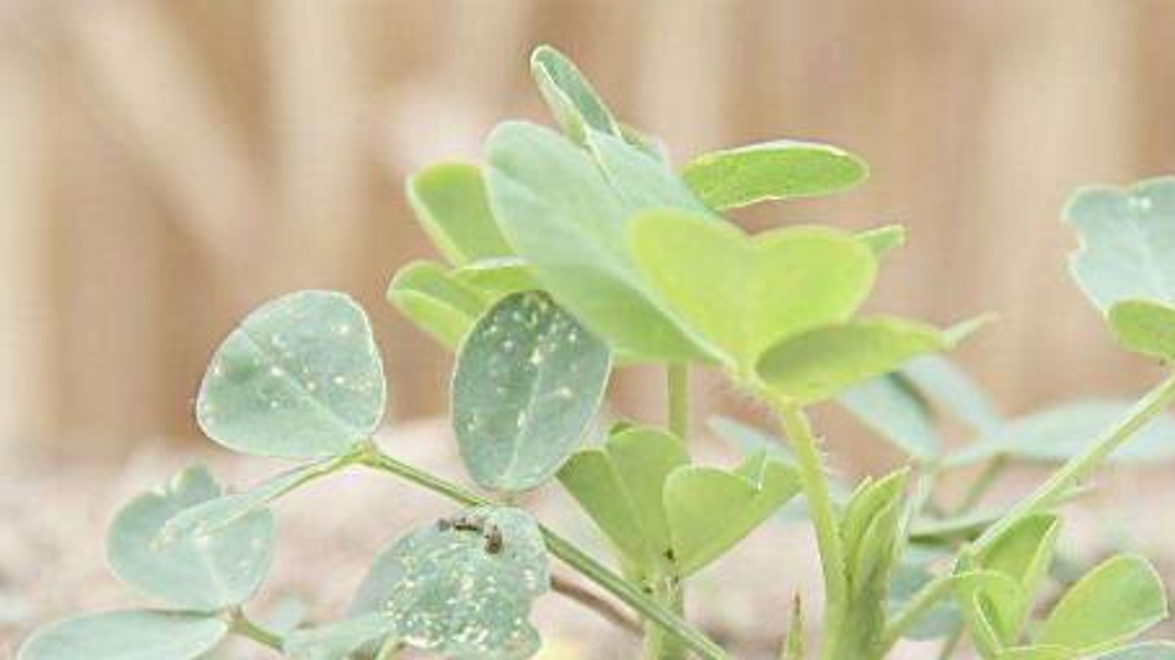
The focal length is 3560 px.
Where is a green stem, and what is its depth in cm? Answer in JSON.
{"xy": [593, 575], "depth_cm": 35.7}
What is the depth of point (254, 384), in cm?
36.6
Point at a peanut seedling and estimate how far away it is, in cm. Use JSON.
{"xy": [671, 516], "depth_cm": 36.3}
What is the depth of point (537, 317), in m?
0.361
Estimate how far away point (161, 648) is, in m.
0.382
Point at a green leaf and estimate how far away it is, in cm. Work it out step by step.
Position in the image: (749, 278)
Opposite edges: (632, 254), (865, 293)
Size in pixels = √((865 − 632)² + (293 − 254)²) = 236 px
Actual size ≈ 2.1 cm
Distance from the camera = focal length × actual size / size in pixels = 3560 × 2.1 / 236 = 31.7 cm
